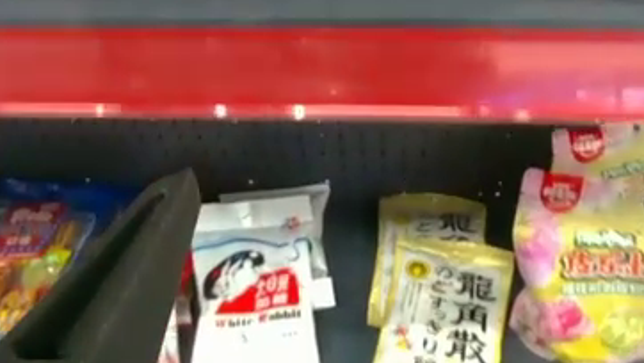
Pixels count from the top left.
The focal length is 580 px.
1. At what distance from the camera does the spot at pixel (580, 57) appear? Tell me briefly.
Around 25.4 centimetres.
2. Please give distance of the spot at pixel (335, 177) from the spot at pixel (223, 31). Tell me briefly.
Straight line: 49.7 centimetres.
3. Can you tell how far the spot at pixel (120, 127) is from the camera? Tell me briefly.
It's 74.2 centimetres away.
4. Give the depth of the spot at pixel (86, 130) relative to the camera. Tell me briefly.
The depth is 75.4 centimetres.
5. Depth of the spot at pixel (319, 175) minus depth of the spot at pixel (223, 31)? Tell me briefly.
48.9 centimetres farther.
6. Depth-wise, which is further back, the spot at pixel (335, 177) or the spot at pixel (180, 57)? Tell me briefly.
The spot at pixel (335, 177) is more distant.
